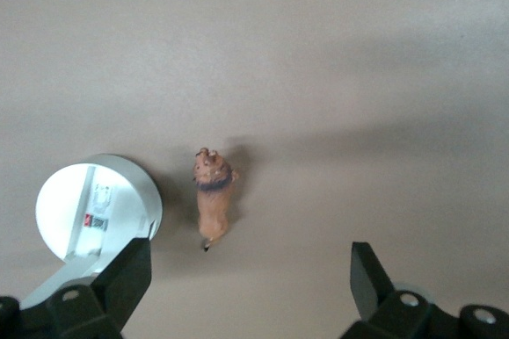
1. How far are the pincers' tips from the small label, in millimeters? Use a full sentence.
The distance from the fingertips to the small label is 245mm.
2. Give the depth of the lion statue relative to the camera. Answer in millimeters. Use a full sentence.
The lion statue lies at roughly 303mm from the camera.
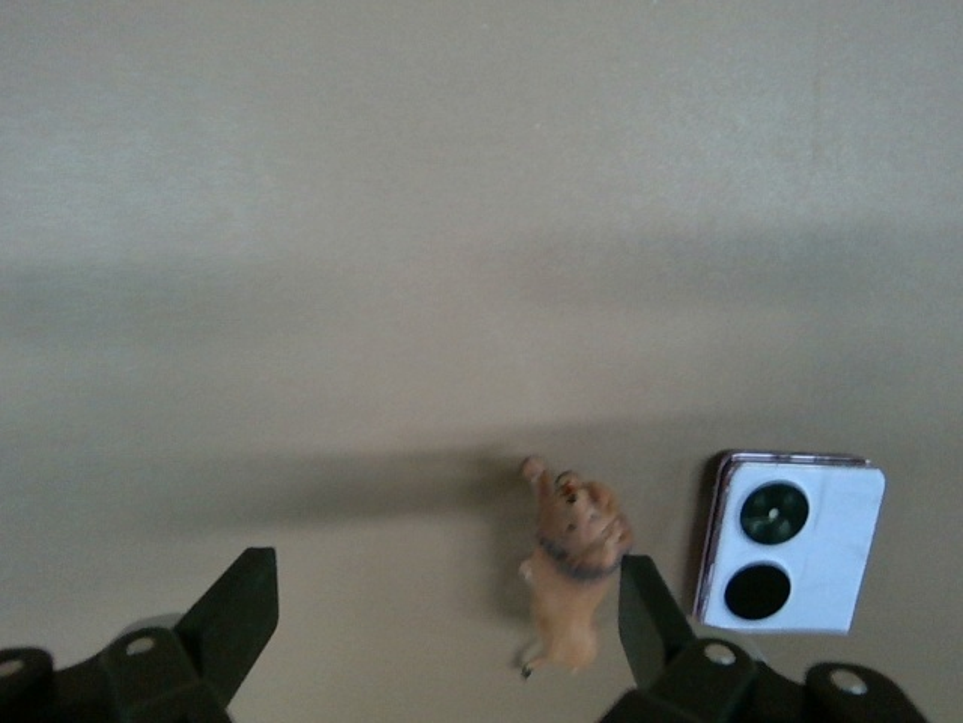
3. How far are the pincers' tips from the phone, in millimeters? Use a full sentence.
The distance from the fingertips to the phone is 173mm.
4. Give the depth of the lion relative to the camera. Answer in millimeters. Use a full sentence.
The lion lies at roughly 209mm from the camera.
